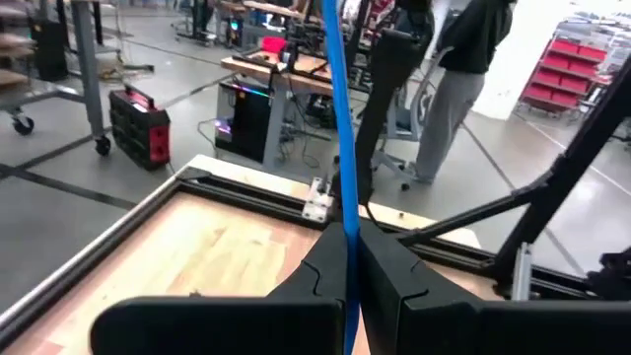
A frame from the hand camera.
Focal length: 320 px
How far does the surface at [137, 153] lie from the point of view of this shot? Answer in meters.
2.112 m.
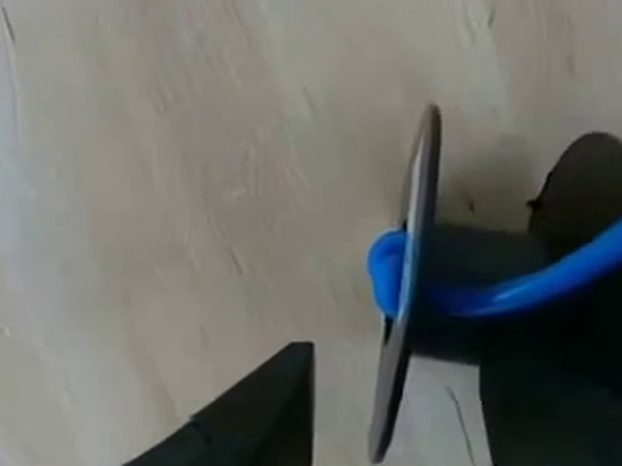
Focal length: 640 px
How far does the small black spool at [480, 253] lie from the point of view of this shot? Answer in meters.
0.114 m.
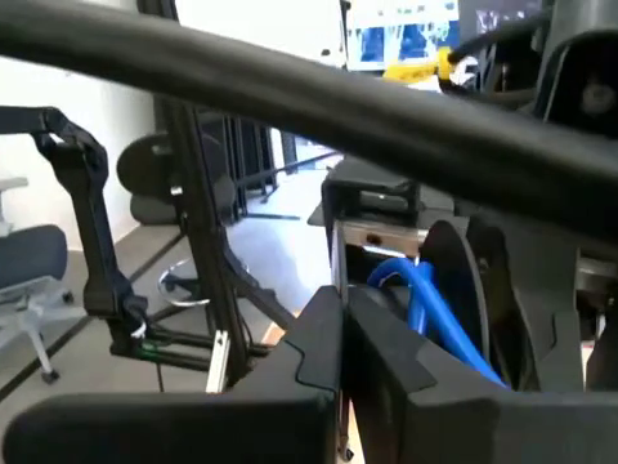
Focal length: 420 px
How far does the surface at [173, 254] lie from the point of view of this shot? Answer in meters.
2.845 m.
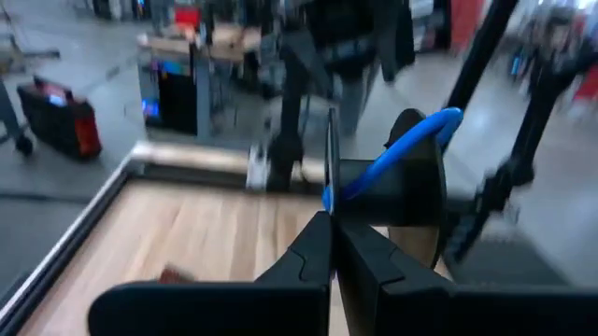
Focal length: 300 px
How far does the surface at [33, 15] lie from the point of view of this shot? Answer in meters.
4.692 m.
